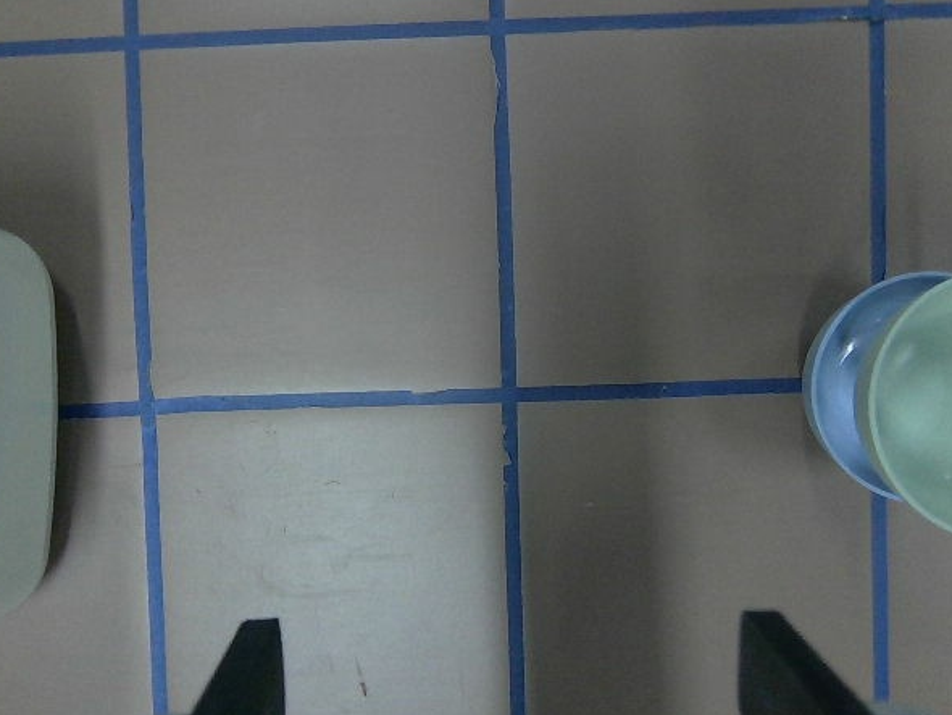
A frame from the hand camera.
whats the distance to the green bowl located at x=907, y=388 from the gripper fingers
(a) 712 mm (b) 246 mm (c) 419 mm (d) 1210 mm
c

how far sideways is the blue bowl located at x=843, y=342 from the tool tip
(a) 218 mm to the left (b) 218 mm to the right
b

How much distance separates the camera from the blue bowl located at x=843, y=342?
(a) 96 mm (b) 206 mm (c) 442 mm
c

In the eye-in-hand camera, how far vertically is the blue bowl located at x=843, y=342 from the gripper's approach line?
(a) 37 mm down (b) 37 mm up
b

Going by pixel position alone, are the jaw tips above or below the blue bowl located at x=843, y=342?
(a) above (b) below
b

